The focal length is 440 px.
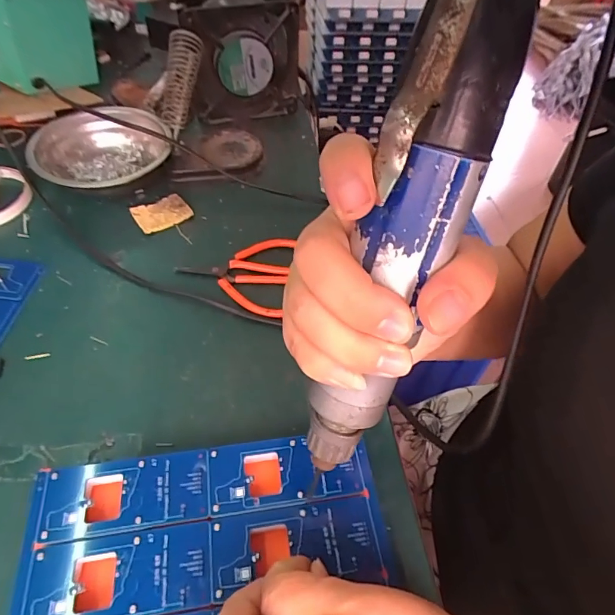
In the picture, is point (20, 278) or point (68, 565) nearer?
point (68, 565)

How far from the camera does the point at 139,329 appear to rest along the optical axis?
0.337m

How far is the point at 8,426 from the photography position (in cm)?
28.5

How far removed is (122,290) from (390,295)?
10.79 inches

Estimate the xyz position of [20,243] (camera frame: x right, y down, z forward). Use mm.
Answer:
(-250, -56, 385)

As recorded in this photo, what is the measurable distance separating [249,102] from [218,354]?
0.339m

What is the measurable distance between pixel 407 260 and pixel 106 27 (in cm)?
59.0

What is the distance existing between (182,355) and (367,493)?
162 mm

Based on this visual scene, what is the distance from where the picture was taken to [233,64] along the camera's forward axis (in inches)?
18.65

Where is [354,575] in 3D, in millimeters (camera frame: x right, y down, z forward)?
(25, 140, 231)

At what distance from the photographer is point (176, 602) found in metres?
0.217

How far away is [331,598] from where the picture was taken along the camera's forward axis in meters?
0.177

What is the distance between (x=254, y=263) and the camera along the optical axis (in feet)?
1.242

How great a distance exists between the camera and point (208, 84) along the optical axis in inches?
19.21

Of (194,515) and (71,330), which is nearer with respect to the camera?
(194,515)

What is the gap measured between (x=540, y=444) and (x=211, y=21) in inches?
18.23

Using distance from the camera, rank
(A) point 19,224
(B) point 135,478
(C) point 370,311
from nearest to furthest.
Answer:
(C) point 370,311, (B) point 135,478, (A) point 19,224

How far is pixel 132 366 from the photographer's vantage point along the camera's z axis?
31.9 cm

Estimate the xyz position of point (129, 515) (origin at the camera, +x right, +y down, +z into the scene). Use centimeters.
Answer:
(-9.6, 11.3, 24.0)

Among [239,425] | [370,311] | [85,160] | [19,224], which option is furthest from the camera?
[85,160]

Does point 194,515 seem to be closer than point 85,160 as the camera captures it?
Yes

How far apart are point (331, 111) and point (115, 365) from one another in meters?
0.633

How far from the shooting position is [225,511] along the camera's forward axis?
0.245m
